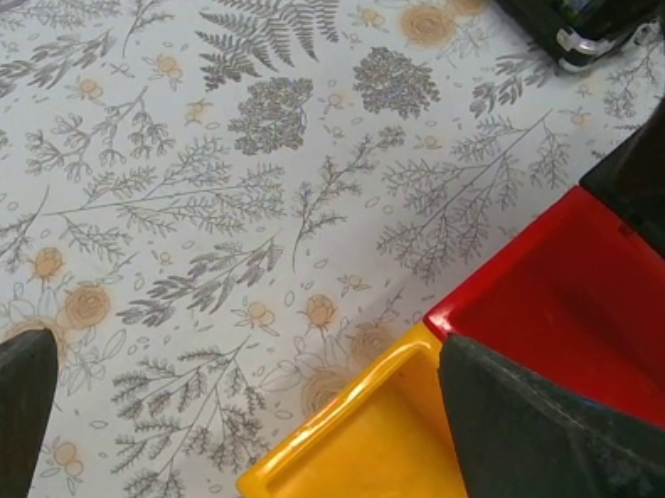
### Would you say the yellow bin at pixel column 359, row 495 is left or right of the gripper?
Right

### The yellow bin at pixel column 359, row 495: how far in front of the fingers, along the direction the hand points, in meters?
Approximately 0.056 meters

